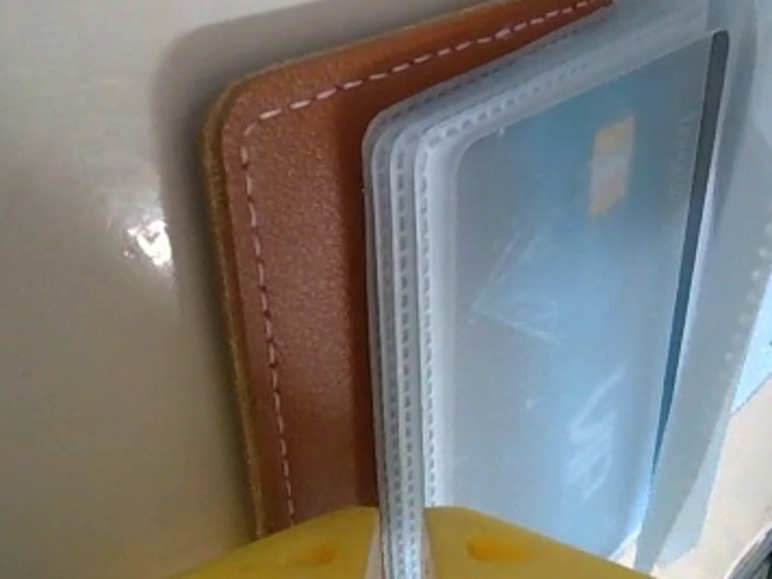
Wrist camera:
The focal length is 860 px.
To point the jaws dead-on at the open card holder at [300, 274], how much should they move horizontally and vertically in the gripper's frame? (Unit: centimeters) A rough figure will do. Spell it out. left: one centimetre, up: three centimetres
